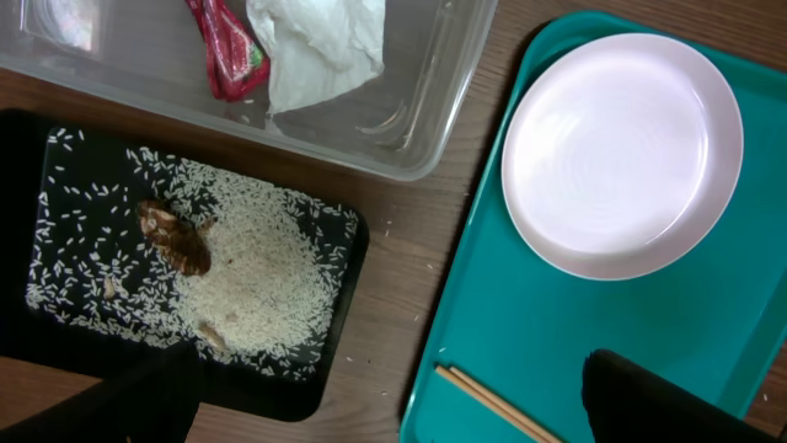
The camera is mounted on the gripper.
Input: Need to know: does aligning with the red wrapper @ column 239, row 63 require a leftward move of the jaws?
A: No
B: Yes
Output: B
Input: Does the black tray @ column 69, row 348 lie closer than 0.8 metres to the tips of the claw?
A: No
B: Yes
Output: B
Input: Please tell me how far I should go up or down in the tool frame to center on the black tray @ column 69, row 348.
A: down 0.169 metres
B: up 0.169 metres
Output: A
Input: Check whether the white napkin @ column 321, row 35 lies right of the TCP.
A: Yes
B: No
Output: B
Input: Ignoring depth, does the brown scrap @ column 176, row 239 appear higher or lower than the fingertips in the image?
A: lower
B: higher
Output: B
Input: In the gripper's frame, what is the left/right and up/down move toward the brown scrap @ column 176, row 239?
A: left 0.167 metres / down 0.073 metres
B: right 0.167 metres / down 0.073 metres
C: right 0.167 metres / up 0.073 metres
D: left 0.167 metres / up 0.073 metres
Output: A
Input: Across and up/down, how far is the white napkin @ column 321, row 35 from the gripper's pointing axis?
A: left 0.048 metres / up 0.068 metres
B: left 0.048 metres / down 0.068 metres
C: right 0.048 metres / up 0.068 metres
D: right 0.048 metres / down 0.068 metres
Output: A
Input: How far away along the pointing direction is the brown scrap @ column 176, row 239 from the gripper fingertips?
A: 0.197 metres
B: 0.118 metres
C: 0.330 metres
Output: A
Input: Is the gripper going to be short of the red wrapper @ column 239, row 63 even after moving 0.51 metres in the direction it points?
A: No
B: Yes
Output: A
